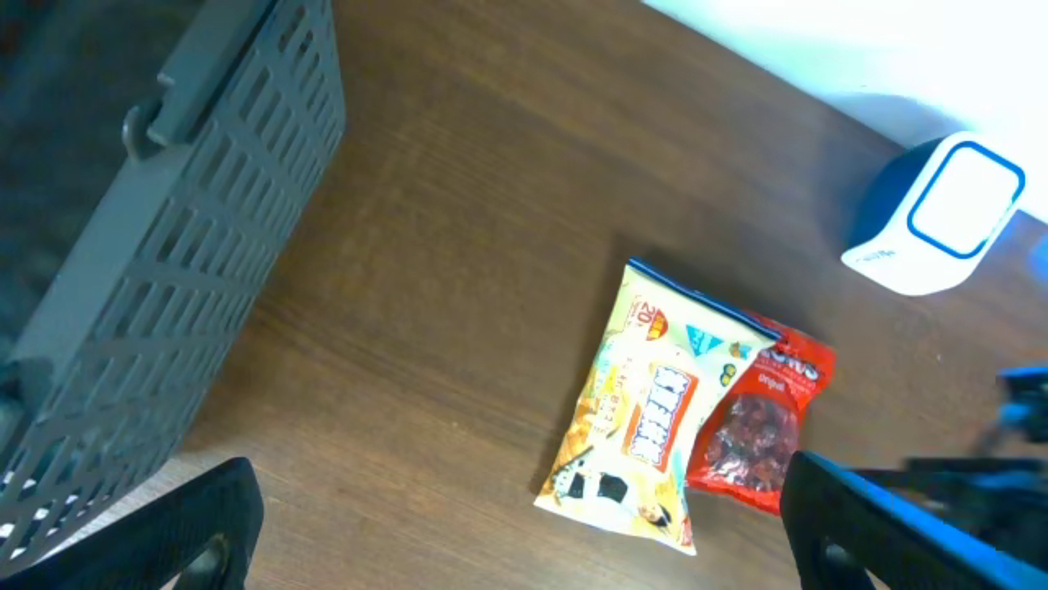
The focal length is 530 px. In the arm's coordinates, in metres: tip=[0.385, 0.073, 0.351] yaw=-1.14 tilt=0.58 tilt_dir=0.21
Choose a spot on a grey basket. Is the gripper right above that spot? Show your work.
Grey basket: pixel (164, 246)
Going straight down, the gripper lands at: (464, 382)
Offset right in the picture ≈ -0.141 m
Offset up in the picture ≈ 0.070 m
Picture right, in the arm's axes = (cos(yaw), sin(yaw)) = (cos(-1.14), sin(-1.14)) = (0.418, -0.909)
Picture up, in the arm's axes = (-sin(yaw), cos(yaw)) = (0.909, 0.418)
Move = offset right × picture right + offset up × picture up = -0.141 × (0.418, -0.909) + 0.070 × (0.909, 0.418) = (0.005, 0.157) m
New position = tip + move = (0.385, 0.073) + (0.005, 0.157) = (0.390, 0.230) m
Length of the move = √(0.005² + 0.157²) = 0.157 m
Lined up (within 0.02 m)? 0.157 ≥ 0.02, so no
